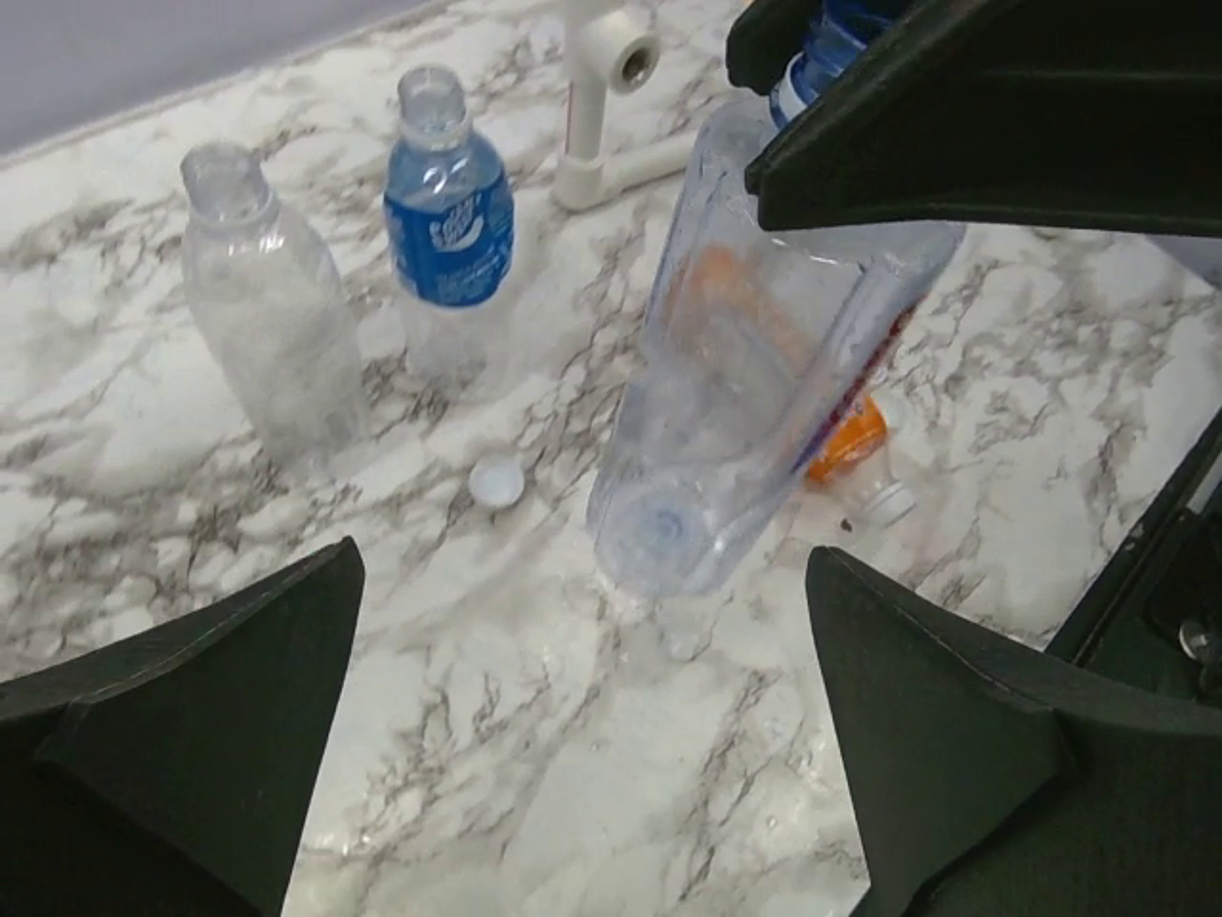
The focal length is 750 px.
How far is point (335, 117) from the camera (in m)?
0.585
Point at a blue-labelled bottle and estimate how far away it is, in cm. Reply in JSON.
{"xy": [447, 201], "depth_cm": 34.2}
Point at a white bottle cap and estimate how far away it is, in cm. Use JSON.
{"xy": [499, 478], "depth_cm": 46.4}
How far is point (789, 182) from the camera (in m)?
0.121
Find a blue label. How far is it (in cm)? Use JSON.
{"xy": [451, 256], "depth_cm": 36.2}
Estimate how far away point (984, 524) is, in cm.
50.5
